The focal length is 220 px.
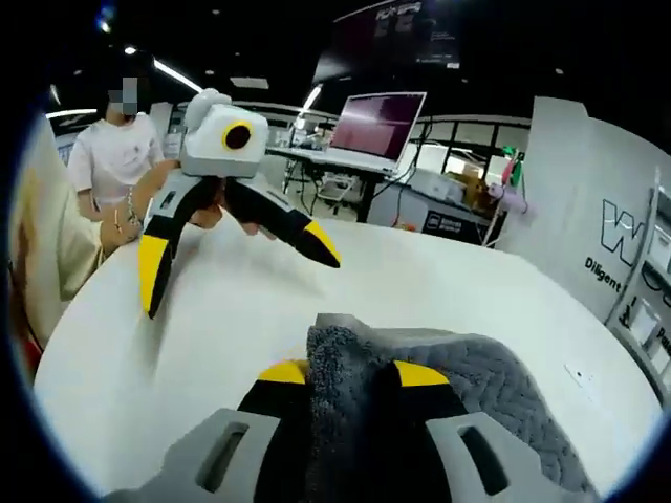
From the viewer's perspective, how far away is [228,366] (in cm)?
17.8

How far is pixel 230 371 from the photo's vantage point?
6.82 inches
